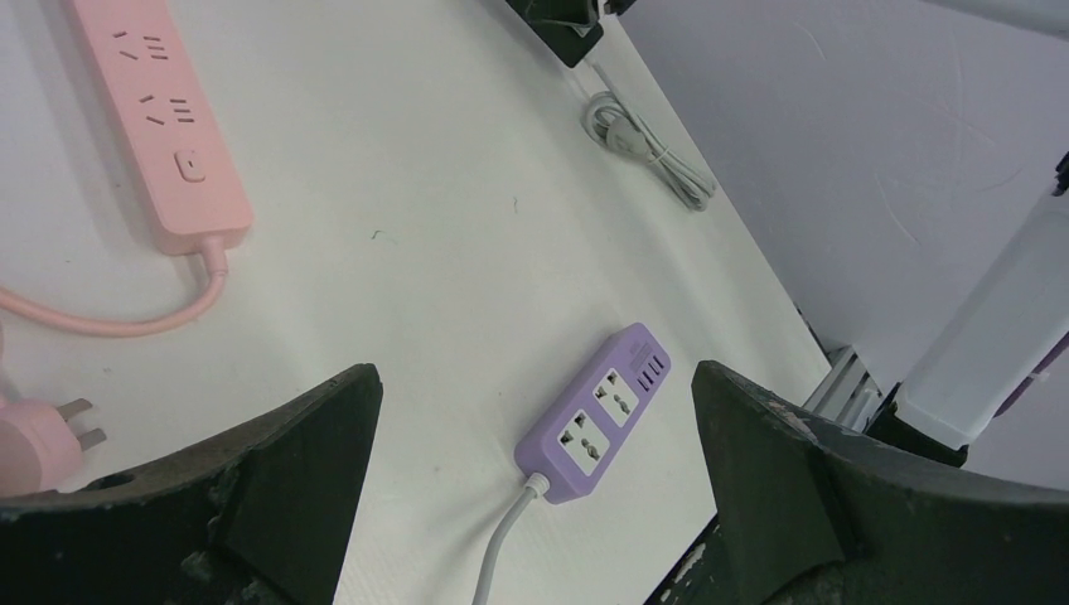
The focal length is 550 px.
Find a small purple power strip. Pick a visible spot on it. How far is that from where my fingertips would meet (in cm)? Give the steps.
Where the fingertips would meet: at (535, 372), depth ≈ 14.9 cm
Small purple power strip: at (595, 416), depth ≈ 37.4 cm
Ahead = object depth - fingertip depth = 37.4 - 14.9 = 22.5 cm
Right of the fingertips ≈ 3.8 cm
Down from the fingertips ≈ 5.8 cm
Total distance = sqrt(ahead^2 + right^2 + down^2) = sqrt(22.5^2 + 3.8^2 + 5.8^2) = 23.5 cm
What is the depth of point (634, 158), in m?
0.602
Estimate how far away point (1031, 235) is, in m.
0.347
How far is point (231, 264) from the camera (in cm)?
30.2
